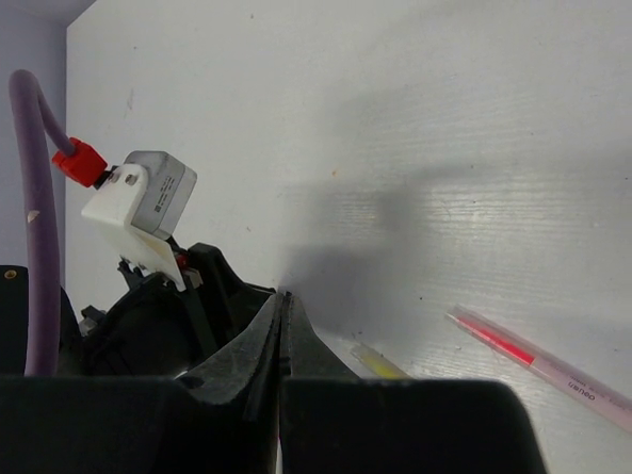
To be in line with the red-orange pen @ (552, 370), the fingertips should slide 14cm right.
